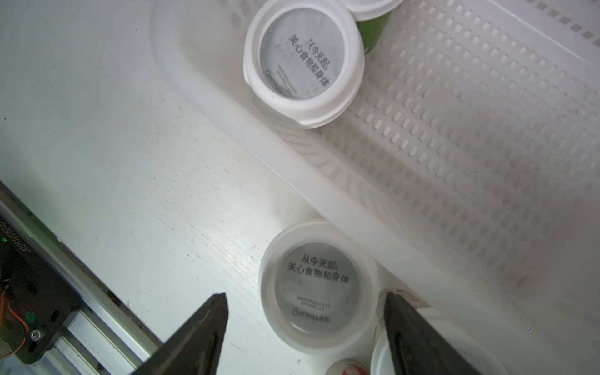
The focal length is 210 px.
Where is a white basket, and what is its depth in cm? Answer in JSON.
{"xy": [453, 171], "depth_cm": 18.9}
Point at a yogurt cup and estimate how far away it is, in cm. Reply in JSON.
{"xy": [303, 46], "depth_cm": 12.6}
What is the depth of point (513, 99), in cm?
18.9
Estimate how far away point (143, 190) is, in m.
0.213
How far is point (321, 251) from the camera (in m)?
0.129
